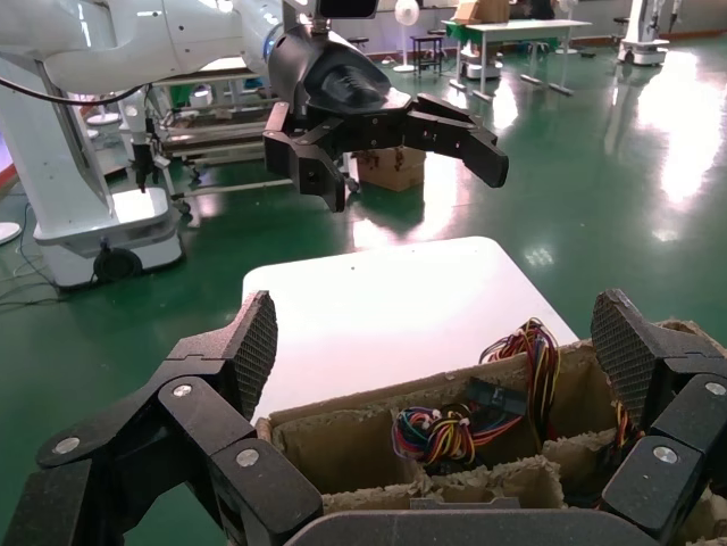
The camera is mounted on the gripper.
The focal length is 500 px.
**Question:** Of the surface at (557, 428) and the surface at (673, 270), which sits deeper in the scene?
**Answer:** The surface at (673, 270) is further away.

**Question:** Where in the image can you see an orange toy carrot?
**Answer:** I can't find the orange toy carrot in this picture.

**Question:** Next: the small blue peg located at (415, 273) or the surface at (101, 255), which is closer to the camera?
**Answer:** I don't see any small blue peg in this image.

